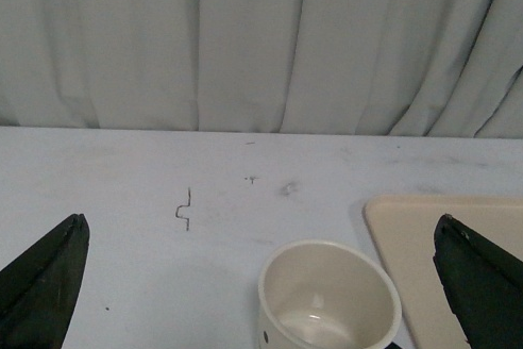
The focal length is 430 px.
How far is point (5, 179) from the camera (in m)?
0.527
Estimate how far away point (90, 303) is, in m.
0.373
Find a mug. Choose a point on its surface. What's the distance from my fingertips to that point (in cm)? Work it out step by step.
Where the fingertips would meet: at (251, 218), depth ≈ 10.2 cm
Mug: at (325, 315), depth ≈ 36.5 cm
Ahead = object depth - fingertip depth = 36.5 - 10.2 = 26.3 cm
Right of the fingertips ≈ 8.8 cm
Down from the fingertips ≈ 14.0 cm
Straight-line distance = √(ahead² + right² + down²) = √(26.3² + 8.8² + 14.0²) = 31.1 cm
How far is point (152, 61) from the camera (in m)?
0.542
